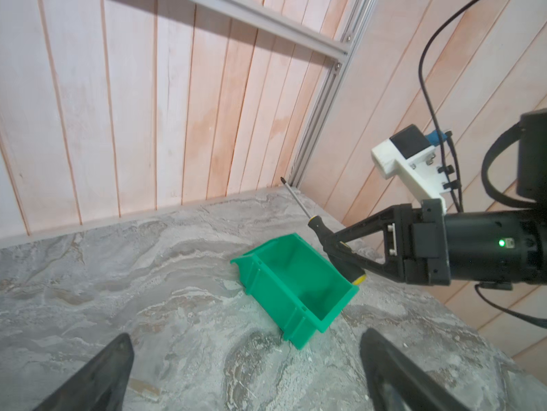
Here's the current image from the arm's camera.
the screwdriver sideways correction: right by 79 mm
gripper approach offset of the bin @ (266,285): 205 mm
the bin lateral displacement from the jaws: right by 26 mm
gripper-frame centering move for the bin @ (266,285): right by 26 mm; down by 175 mm
